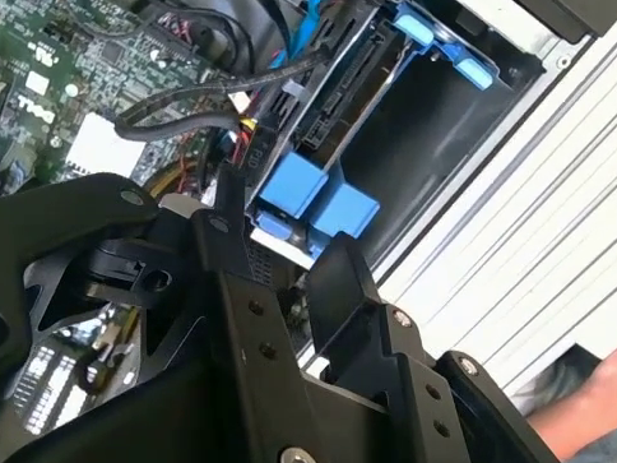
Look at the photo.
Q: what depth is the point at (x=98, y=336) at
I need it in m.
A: approximately 0.426 meters
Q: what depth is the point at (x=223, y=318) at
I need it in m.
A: approximately 0.086 meters
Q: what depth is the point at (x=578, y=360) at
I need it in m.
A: approximately 0.661 meters
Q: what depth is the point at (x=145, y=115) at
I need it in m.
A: approximately 0.209 meters
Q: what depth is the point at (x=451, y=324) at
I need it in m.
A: approximately 0.461 meters
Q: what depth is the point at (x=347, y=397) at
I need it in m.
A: approximately 0.096 meters
